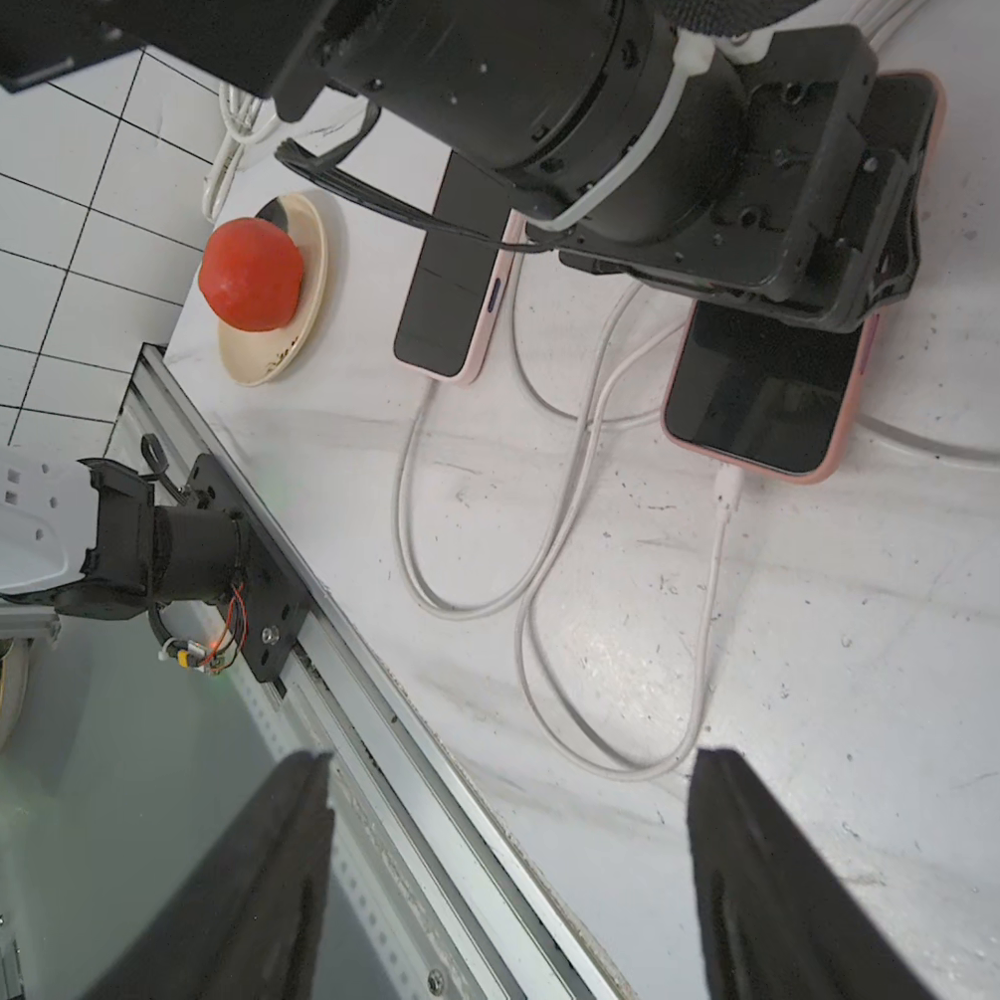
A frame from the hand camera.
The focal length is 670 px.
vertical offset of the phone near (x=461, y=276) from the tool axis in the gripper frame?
For the arm to point straight at the phone near (x=461, y=276), its up/down shift in the end effector's frame is 3.0 centimeters down.
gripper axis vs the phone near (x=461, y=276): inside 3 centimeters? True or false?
false
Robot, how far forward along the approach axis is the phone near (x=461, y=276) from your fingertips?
The approach-axis offset between the TCP and the phone near (x=461, y=276) is 33.5 centimeters.
